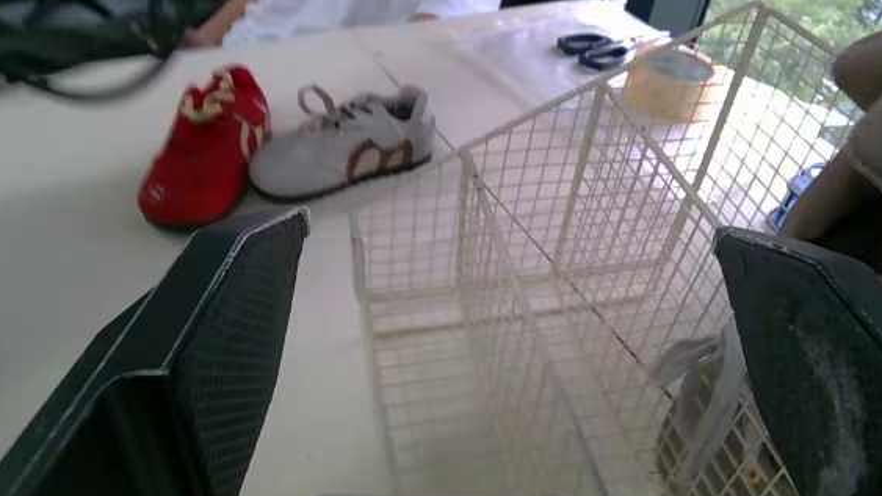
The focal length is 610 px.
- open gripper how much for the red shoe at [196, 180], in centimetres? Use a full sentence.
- From the image, the width of the red shoe at [196, 180] is estimated at 6.2 centimetres.
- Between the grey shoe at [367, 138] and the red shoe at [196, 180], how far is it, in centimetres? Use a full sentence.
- The Euclidean distance from the red shoe at [196, 180] to the grey shoe at [367, 138] measures 13.3 centimetres.
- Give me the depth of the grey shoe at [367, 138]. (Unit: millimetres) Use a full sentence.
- The range from the camera to the grey shoe at [367, 138] is 490 millimetres.
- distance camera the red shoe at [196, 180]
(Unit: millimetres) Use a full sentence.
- The red shoe at [196, 180] appears at a camera distance of 463 millimetres.
